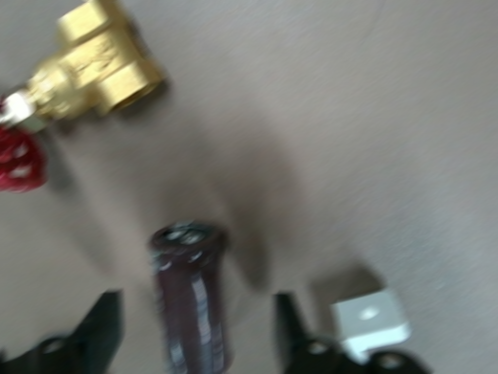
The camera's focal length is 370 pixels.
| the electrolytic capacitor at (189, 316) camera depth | 14.0 cm |
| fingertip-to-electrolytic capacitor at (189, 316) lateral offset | left 0.1 cm |
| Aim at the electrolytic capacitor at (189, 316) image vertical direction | up |
